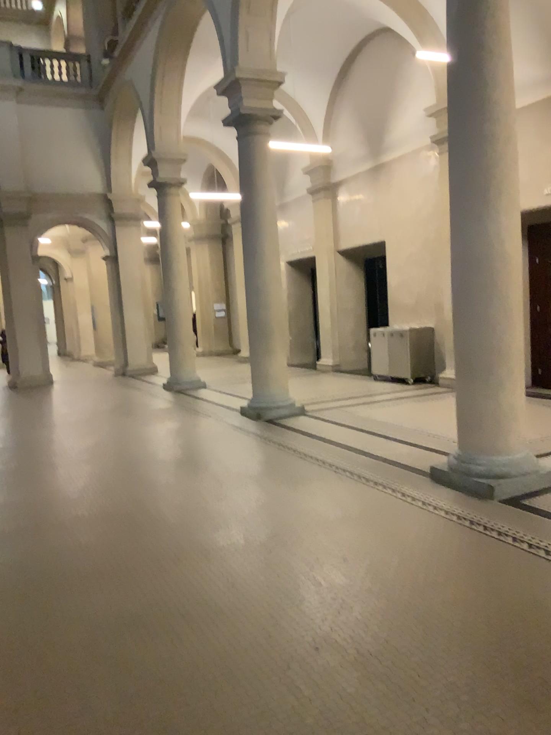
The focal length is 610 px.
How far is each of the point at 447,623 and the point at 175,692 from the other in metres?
1.31

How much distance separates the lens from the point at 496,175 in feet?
15.4

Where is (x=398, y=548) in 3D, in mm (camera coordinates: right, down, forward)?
(778, 1179, 3811)

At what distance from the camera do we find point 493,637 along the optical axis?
2779 millimetres

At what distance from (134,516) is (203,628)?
177cm

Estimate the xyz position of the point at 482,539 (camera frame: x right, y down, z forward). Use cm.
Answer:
(132, 114, 387)

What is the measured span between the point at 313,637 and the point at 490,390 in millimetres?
2717

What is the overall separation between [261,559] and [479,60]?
12.9ft

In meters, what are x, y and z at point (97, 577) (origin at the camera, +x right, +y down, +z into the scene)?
(-1.06, 1.30, 3.65)

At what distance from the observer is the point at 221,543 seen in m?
4.04

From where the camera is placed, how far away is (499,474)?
473cm

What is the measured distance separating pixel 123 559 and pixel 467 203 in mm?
3584

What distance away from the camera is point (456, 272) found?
483 cm

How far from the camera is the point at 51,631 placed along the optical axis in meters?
3.06

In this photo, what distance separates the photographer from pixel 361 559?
3.67 metres

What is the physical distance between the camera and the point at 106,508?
483cm

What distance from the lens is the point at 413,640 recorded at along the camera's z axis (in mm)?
2789
